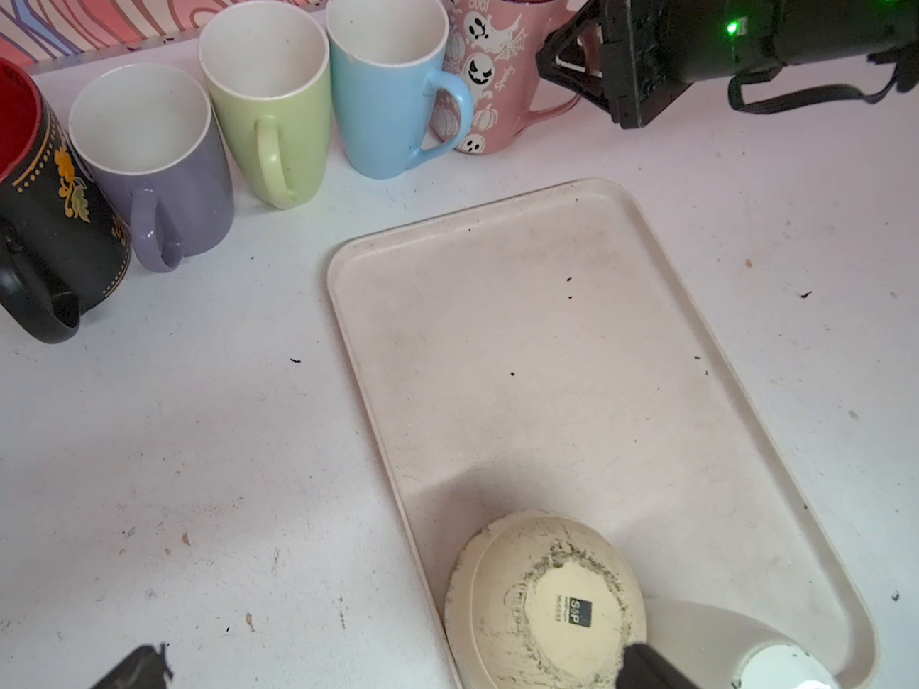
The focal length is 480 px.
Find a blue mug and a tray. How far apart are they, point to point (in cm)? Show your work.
Blue mug: pixel (385, 24), depth: about 34.7 cm
Tray: pixel (551, 390), depth: about 35.1 cm
Difference across the image: about 27.8 cm
Depth difference = 35.1 - 34.7 = 0.4 cm
Straight-line distance = sqrt(difference across the image^2 + depth difference^2) = sqrt(27.8^2 + 0.4^2) = 27.8 cm
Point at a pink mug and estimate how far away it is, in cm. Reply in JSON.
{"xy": [504, 20], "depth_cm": 32.0}
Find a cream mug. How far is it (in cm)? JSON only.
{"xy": [541, 597], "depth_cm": 22.1}
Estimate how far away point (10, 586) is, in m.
0.29
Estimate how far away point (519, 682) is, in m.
0.22
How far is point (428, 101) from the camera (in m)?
0.34
